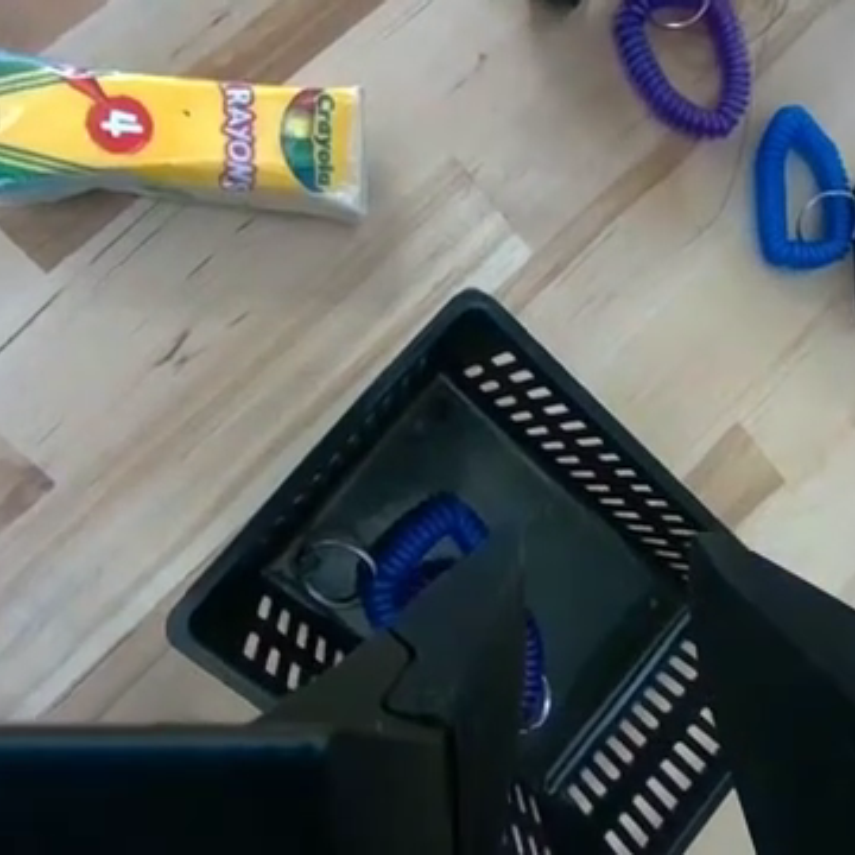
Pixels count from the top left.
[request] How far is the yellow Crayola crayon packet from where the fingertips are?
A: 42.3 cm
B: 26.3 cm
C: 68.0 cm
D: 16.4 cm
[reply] D
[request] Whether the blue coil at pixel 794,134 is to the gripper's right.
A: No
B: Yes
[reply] B
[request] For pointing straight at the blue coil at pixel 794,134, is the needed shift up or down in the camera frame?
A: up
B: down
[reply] A
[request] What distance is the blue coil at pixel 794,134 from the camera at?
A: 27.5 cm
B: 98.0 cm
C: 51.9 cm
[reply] A
